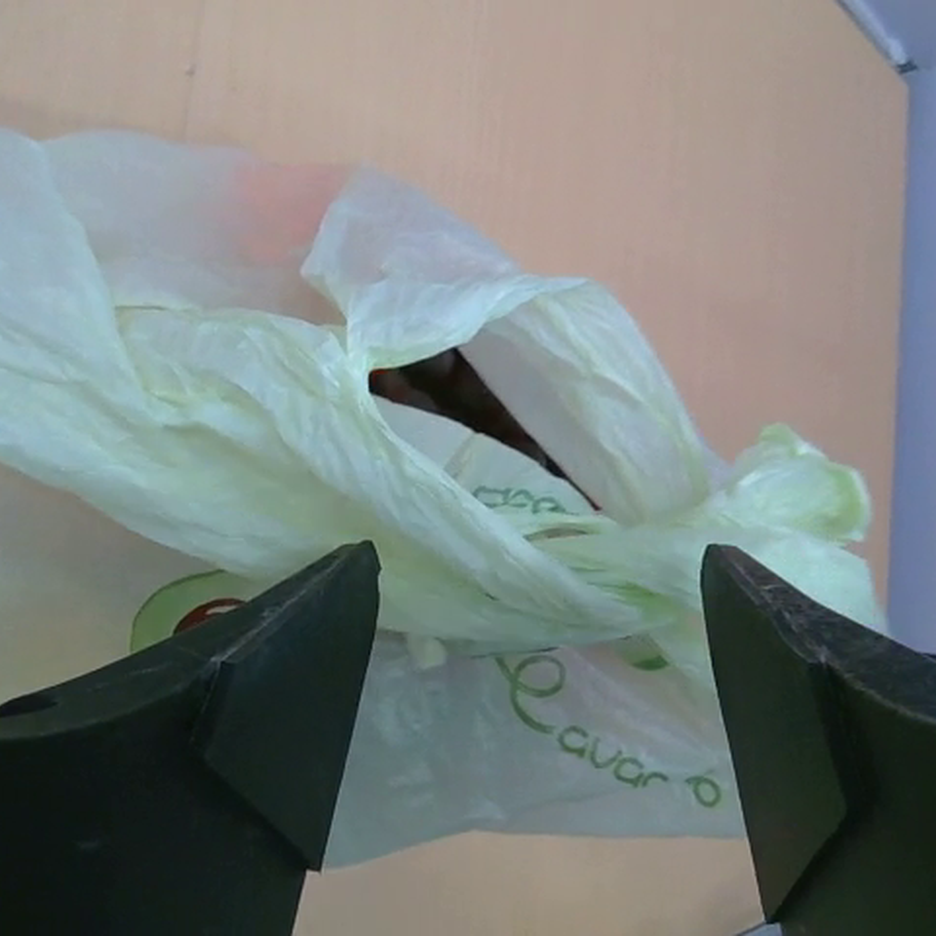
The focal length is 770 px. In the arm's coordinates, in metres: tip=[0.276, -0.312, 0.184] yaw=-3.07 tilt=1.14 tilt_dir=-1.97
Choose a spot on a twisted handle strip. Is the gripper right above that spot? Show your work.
Twisted handle strip: at (504, 558)
Where the gripper would land: (453, 557)
Error right in the picture ~ 0.009 m
Error up in the picture ~ -0.001 m
Picture right, in the arm's axes = (cos(yaw), sin(yaw)) = (cos(-3.07), sin(-3.07)) = (-0.997, -0.072)
Picture up, in the arm's axes = (-sin(yaw), cos(yaw)) = (0.072, -0.997)
Move = error right * picture right + error up * picture up = 0.009 * (-0.997, -0.072) + (-0.001) * (0.072, -0.997) = (-0.009, 0.000) m
New position = tip + move = (0.276, -0.312) + (-0.009, 0.000) = (0.267, -0.312) m
Length of the move = sqrt((-0.009)**2 + 0.000**2) = 0.009 m
Lined up (within 0.02 m)? 0.009 < 0.02, so yes
